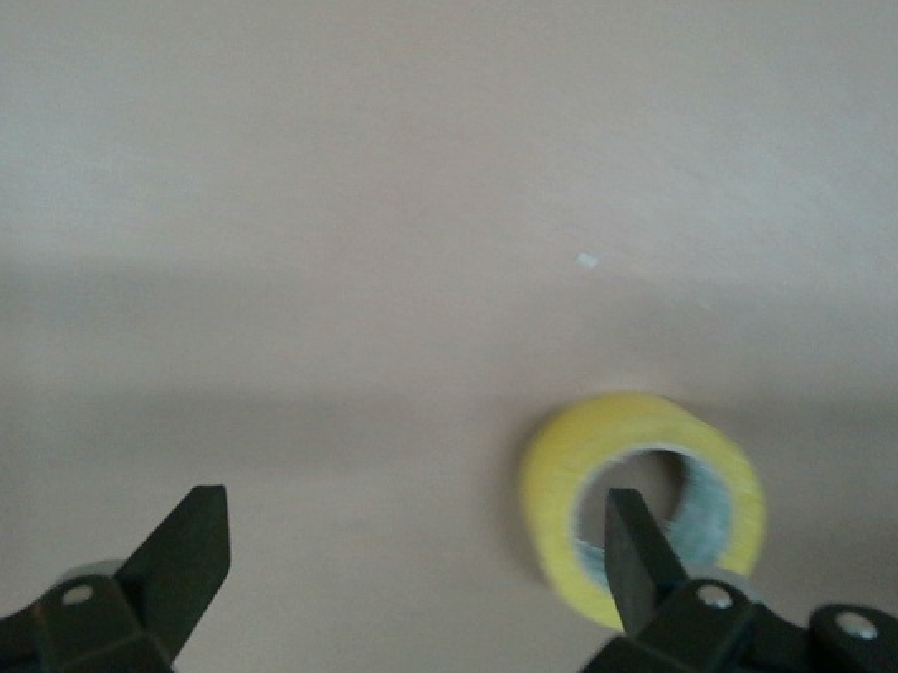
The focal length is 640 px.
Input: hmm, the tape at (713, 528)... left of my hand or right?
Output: right
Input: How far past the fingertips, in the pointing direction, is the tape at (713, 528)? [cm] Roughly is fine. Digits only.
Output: 14
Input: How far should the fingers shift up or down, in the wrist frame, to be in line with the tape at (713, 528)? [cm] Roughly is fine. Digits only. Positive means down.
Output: 7
